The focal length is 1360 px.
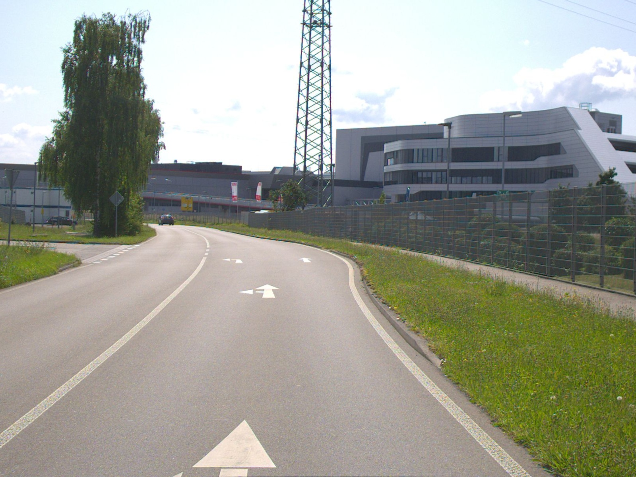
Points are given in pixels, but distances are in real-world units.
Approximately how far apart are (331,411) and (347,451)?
75.9 inches

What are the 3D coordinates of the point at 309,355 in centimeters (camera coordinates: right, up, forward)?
(-9, -129, 1513)

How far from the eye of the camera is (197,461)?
8.61 m

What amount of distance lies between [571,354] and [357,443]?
5243 mm

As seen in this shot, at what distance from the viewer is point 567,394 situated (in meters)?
11.0

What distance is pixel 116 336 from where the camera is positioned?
681 inches

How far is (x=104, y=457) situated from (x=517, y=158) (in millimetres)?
60871

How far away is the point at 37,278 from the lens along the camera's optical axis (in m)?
30.7

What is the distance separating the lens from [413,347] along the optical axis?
52.7ft

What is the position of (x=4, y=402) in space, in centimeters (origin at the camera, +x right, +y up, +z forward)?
(-258, -134, 1123)

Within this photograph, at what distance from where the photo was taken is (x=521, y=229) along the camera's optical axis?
3768 centimetres

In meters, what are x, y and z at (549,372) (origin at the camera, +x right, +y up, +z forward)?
(2.08, -1.20, 12.26)

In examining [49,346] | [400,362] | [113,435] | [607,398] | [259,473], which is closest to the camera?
[259,473]

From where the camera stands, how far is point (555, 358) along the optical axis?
13.5 m

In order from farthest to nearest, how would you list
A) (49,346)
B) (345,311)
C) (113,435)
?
(345,311) → (49,346) → (113,435)

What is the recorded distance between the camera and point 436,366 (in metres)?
14.1

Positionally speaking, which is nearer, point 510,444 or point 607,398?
point 510,444

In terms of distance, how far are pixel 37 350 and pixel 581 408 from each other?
7.47 m

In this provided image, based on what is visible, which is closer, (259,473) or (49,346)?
(259,473)

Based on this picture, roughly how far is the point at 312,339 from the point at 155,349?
7.56 ft

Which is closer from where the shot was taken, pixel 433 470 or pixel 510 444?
pixel 433 470

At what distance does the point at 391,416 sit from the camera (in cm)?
1059

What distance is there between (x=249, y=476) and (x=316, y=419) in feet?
7.96
